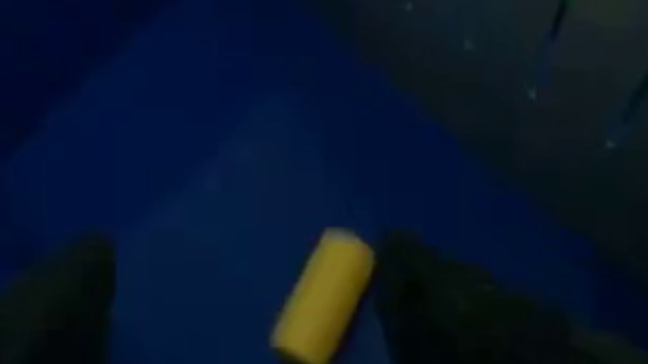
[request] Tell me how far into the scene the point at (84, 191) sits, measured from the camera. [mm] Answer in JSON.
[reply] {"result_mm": 393}
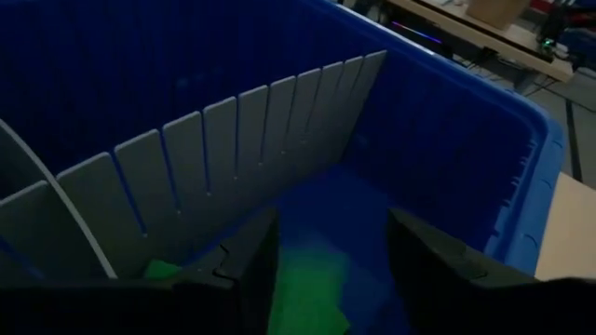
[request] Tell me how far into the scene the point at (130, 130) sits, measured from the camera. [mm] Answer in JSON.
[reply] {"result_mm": 413}
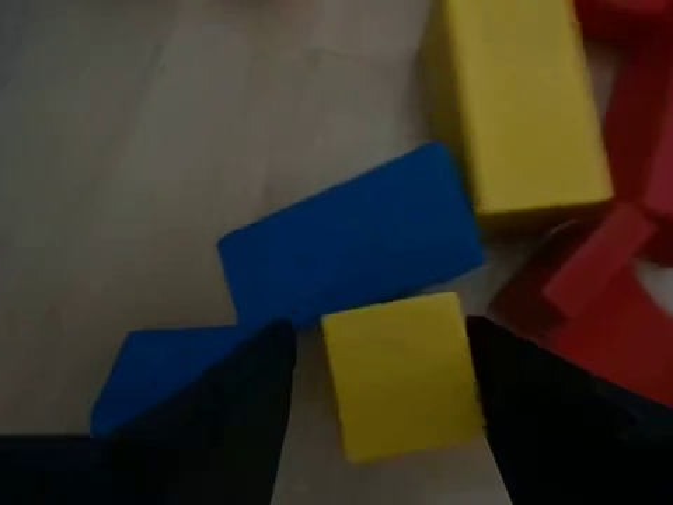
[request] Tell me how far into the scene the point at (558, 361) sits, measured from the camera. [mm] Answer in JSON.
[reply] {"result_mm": 79}
